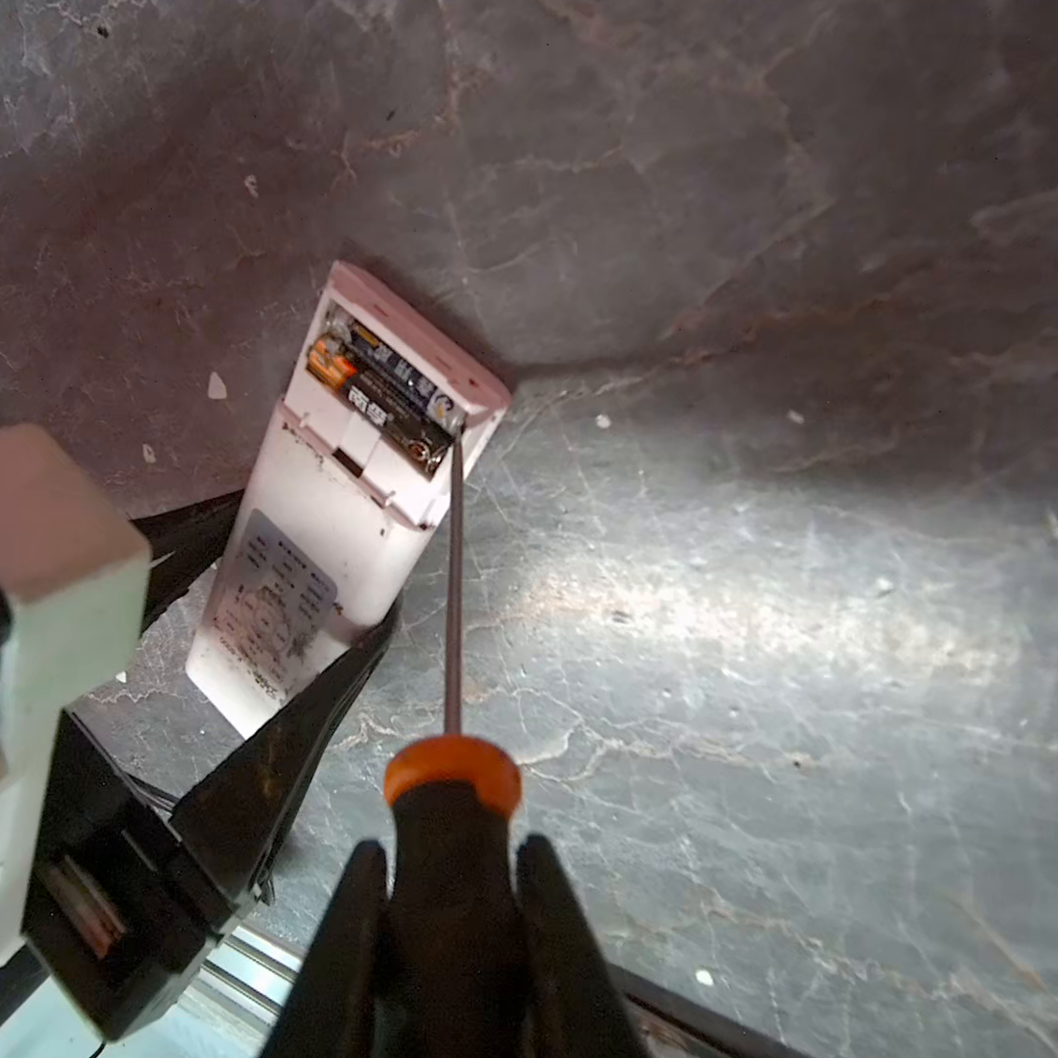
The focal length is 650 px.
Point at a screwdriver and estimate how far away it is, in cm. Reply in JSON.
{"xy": [455, 975], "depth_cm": 7.1}
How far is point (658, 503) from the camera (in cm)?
14.8
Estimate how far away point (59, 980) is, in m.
0.12
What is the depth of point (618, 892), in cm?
18.7
